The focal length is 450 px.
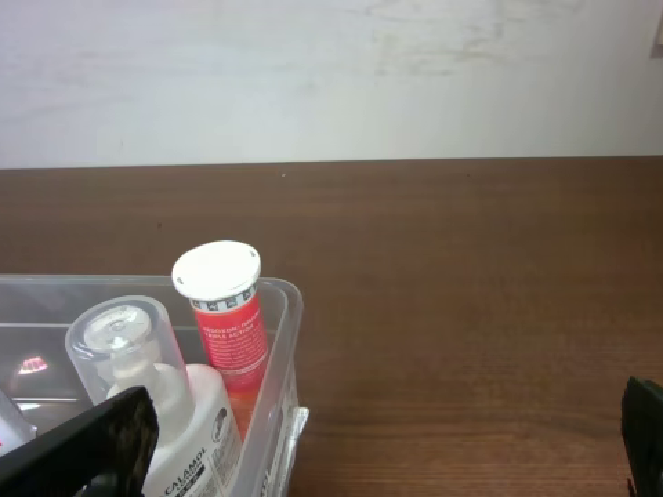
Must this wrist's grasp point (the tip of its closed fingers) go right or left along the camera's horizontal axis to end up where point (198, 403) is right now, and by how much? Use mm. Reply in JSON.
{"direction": "left", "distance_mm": 60}

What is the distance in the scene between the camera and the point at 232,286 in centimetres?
17.4

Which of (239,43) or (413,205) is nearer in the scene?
(413,205)

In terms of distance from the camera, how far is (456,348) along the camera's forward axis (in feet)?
1.05

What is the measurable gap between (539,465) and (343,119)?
0.46 meters

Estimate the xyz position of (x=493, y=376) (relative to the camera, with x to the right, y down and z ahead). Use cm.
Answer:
(11.1, 8.7, 29.7)

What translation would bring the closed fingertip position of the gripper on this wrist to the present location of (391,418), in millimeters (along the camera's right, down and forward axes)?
(30, 72, 183)

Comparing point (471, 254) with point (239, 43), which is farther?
point (239, 43)

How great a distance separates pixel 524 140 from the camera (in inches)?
22.76

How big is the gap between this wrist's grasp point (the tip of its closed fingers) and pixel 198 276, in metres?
0.11

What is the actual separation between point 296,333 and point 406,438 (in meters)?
0.11

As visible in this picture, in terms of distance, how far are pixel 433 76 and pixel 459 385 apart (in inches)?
15.71

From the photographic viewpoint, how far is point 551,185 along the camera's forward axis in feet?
1.70

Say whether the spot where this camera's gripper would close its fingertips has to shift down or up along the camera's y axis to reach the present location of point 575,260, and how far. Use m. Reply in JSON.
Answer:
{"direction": "up", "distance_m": 0.024}

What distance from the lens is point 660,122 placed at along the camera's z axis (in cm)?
54.5

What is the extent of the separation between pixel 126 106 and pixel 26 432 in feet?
1.47

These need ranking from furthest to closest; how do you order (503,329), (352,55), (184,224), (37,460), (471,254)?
(352,55) > (184,224) > (471,254) > (503,329) > (37,460)

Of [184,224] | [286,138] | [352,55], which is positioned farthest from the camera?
[286,138]

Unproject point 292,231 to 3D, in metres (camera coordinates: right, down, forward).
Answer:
(-0.039, -0.018, 0.474)

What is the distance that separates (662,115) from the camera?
541 millimetres

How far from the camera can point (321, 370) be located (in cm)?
31.5

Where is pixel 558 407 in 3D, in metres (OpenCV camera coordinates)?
(0.144, 0.101, 0.271)

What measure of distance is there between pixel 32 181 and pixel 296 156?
13.91 inches

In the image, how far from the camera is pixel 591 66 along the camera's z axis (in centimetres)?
51.9

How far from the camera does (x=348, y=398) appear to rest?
11.57 inches

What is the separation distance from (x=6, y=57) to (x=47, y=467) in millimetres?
682
